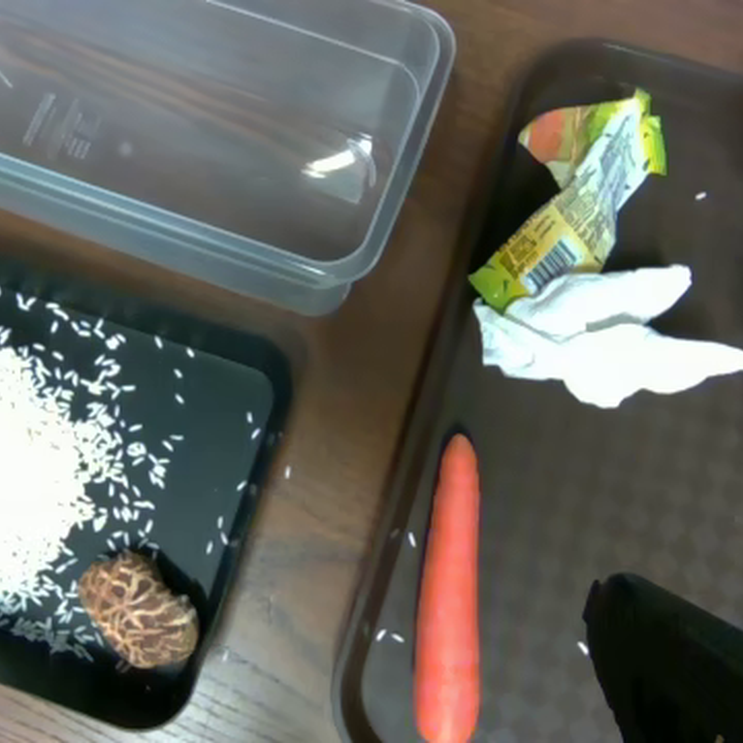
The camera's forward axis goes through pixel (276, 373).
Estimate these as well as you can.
Q1. Find the displacement vector from the gripper fingertips to the carrot, in millimetres, with components along the camera axes, x right, y down, z forward.
A1. (81, 68, 218)

Q2. Give the coordinates of the white tissue relative to where the fingertips meet when the gripper is closed, in millimetres, camera axes x right, y down, z forward.
A2. (145, -51, 231)

